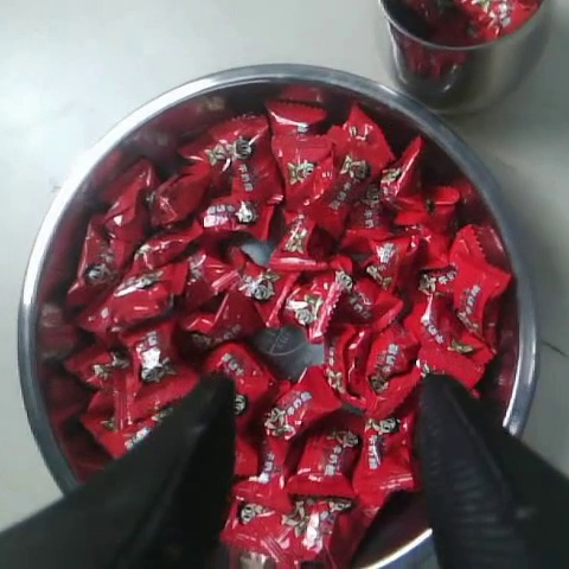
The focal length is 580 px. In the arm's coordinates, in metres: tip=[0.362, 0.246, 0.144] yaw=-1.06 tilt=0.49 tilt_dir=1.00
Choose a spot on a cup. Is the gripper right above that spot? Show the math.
Cup: at (474, 59)
Spot straight below the gripper: (400, 354)
Error right in the image: about 0.031 m
Error up in the image: about 0.112 m
Image right, in the arm's axes = (cos(yaw), sin(yaw)) = (cos(-1.06), sin(-1.06)) = (0.489, -0.872)
Image up, in the arm's axes = (-sin(yaw), cos(yaw)) = (0.872, 0.489)
Move = error right * image right + error up * image up = 0.031 * (0.489, -0.872) + 0.112 * (0.872, 0.489) = (0.113, 0.028) m
Target = tip + move = (0.362, 0.246) + (0.113, 0.028) = (0.475, 0.274) m
Distance to move = sqrt(0.113^2 + 0.028^2) = 0.116 m
Lined up (within 0.02 m)? 0.116 >= 0.02, so no
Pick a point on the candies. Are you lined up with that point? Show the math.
Candies: at (298, 295)
Spot straight below the gripper: (400, 354)
Error right in the image: about -0.048 m
Error up in the image: about 0.026 m
Image right, in the arm's axes = (cos(yaw), sin(yaw)) = (cos(-1.06), sin(-1.06)) = (0.489, -0.872)
Image up, in the arm's axes = (-sin(yaw), cos(yaw)) = (0.872, 0.489)
Move = error right * image right + error up * image up = -0.048 * (0.489, -0.872) + 0.026 * (0.872, 0.489) = (-0.001, 0.055) m
Target = tip + move = (0.362, 0.246) + (-0.001, 0.055) = (0.361, 0.301) m
Distance to move = sqrt((-0.001)^2 + 0.055^2) = 0.055 m
Lined up (within 0.02 m)? 0.055 >= 0.02, so no
